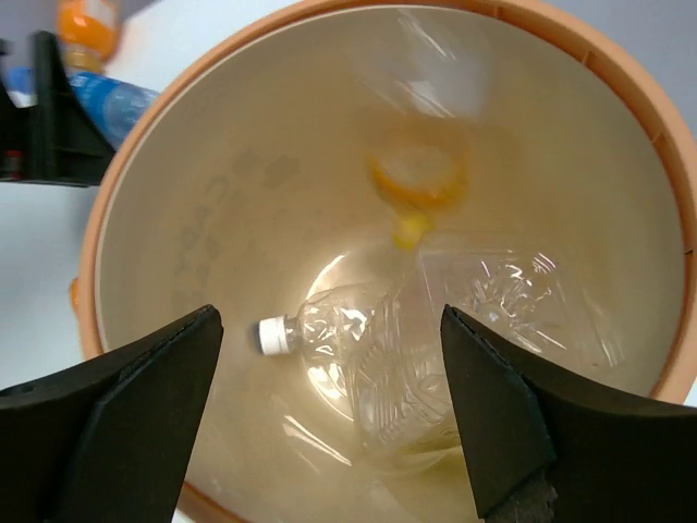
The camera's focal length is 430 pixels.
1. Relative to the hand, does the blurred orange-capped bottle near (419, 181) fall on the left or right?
Right.
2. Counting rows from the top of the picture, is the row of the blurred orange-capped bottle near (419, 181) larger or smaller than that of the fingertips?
Smaller.
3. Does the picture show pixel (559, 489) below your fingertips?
Yes.
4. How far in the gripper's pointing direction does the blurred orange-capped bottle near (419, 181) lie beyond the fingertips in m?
0.161 m.
